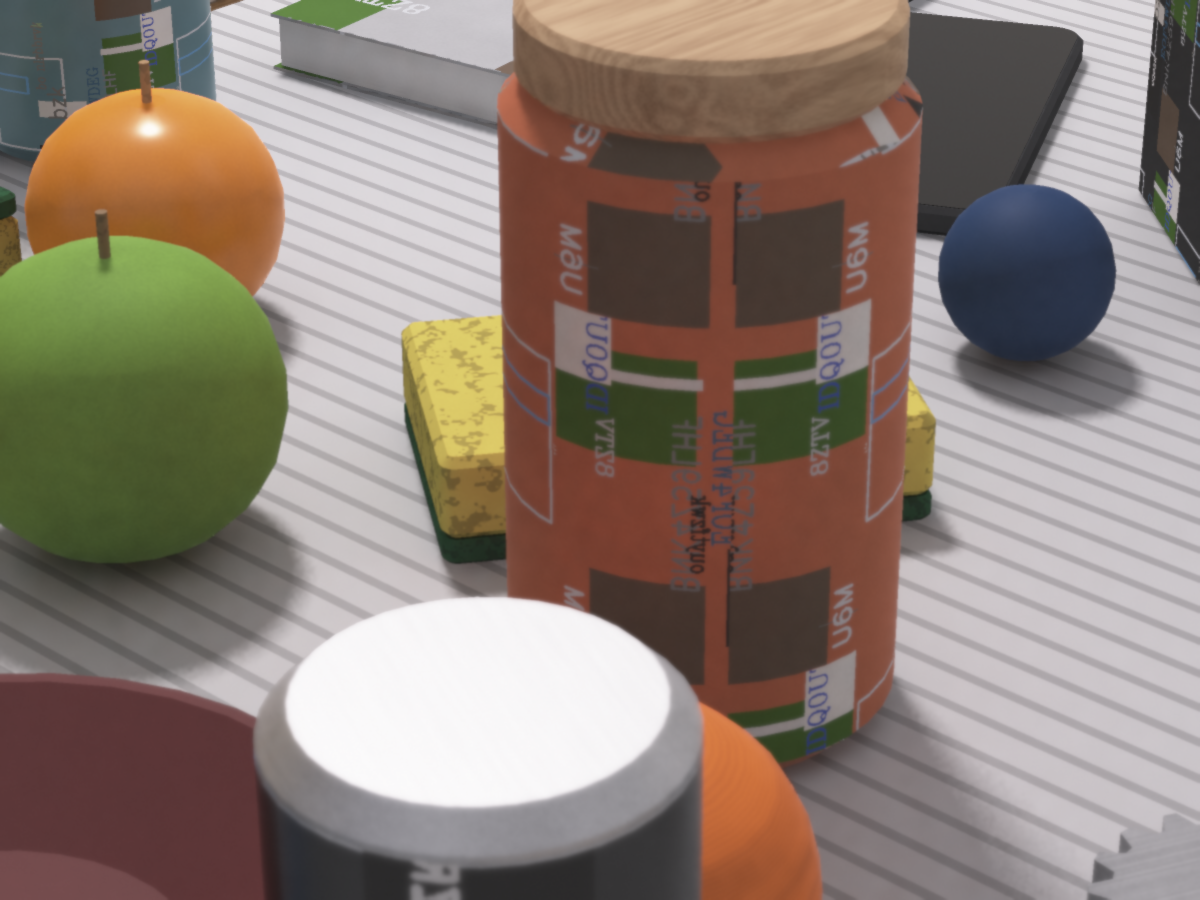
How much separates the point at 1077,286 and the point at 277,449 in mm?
197

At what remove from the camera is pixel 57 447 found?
0.60 metres

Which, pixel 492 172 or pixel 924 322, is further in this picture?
pixel 492 172

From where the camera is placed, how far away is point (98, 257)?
62.3 cm

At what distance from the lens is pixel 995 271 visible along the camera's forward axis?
704 millimetres

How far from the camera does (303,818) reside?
0.34m

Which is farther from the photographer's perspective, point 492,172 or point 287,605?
point 492,172

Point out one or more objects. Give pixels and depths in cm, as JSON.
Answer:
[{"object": "jar", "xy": [714, 340], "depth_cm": 52.0}]

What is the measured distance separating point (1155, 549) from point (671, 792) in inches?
12.92

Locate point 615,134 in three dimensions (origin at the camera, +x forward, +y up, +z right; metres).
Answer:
(0.512, 0.054, 0.003)

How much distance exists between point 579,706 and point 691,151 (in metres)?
0.18

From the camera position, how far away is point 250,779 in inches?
21.30

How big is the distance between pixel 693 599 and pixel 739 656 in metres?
0.01

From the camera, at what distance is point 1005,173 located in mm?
812

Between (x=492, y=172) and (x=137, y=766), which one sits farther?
(x=492, y=172)

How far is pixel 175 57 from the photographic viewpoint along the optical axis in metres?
0.83

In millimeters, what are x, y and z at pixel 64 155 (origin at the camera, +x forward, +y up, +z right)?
(716, 71, -129)

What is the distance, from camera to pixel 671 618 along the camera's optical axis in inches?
21.56
